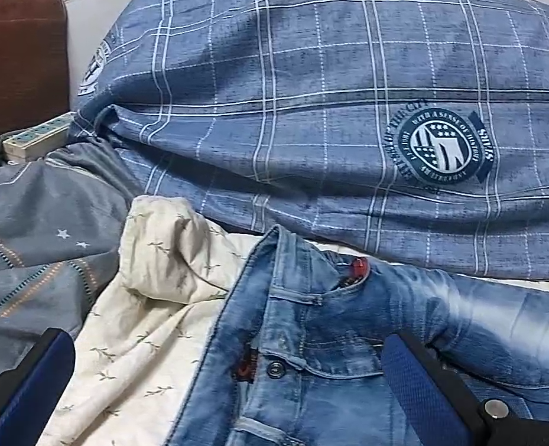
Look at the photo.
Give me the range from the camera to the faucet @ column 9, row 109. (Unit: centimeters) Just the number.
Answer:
no faucet in this image
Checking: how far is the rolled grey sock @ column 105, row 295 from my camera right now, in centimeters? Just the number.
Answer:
not in frame
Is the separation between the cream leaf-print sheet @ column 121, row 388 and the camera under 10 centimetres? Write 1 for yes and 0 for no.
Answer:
0
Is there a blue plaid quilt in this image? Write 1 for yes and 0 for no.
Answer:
1
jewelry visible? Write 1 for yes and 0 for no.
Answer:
0
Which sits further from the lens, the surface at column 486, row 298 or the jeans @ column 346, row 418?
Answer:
surface at column 486, row 298
